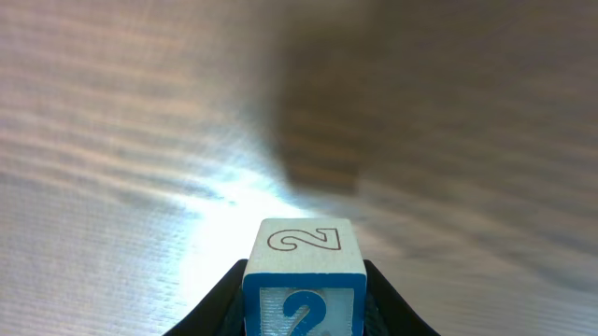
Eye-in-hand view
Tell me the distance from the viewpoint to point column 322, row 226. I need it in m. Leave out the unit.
0.096
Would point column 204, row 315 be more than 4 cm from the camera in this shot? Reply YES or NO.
YES
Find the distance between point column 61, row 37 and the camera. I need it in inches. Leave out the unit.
5.1
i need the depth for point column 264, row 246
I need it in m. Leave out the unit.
0.085
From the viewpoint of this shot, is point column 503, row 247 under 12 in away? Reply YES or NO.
YES
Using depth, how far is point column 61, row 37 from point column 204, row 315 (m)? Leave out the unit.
0.139
